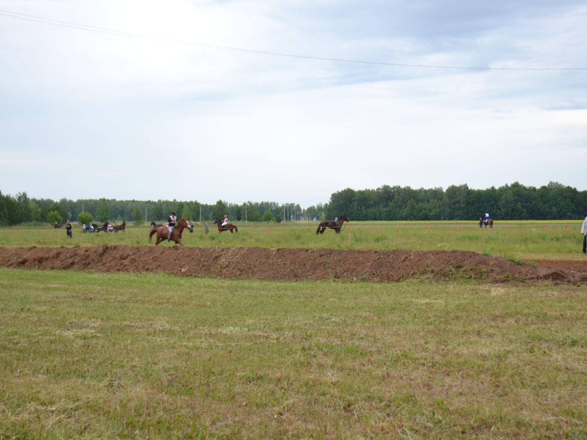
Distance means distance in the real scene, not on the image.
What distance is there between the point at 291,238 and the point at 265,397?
79.5 ft

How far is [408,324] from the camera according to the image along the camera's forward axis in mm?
8380

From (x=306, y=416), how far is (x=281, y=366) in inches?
55.5

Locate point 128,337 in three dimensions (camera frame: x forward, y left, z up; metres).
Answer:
(7.55, 2.57, -1.84)

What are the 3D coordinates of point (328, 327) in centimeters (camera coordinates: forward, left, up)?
(819, -60, -182)

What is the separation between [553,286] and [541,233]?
17.1 metres

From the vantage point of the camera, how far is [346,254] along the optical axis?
16.2 meters

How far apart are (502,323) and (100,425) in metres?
6.65

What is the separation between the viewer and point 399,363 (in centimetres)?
611

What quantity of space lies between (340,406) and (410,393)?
82 centimetres

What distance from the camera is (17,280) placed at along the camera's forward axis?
50.9 ft

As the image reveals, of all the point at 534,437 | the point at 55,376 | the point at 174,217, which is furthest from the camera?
the point at 174,217

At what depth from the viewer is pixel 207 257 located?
700 inches

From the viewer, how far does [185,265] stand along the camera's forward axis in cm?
1748

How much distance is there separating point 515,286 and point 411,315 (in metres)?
4.95

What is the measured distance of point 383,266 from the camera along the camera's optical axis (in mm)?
15032

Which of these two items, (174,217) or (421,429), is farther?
(174,217)

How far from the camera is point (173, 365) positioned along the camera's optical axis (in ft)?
19.8

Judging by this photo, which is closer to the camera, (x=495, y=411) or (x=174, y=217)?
(x=495, y=411)

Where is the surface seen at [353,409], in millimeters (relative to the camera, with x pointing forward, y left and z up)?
(4757, -584, -1862)

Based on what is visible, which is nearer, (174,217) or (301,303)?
(301,303)

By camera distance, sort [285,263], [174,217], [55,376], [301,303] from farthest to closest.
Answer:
[174,217]
[285,263]
[301,303]
[55,376]

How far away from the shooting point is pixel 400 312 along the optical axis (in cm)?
956
